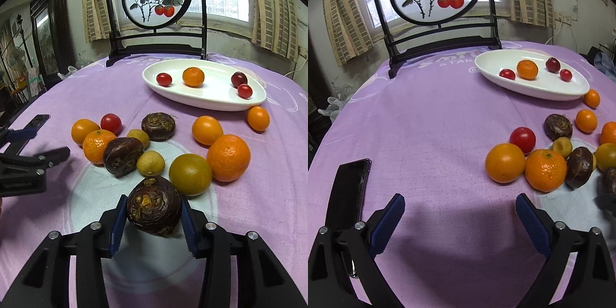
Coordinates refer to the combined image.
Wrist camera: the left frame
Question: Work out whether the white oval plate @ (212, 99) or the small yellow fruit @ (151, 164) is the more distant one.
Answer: white oval plate

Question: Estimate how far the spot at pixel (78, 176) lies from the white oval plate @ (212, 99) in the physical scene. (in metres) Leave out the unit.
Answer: 0.193

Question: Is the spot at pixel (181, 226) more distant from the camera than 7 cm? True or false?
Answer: True.

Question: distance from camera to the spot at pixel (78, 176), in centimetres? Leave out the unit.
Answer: 15.5

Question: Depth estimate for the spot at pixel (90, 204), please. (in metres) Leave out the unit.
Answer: 0.132

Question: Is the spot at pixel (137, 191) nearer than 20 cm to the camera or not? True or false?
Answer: True.

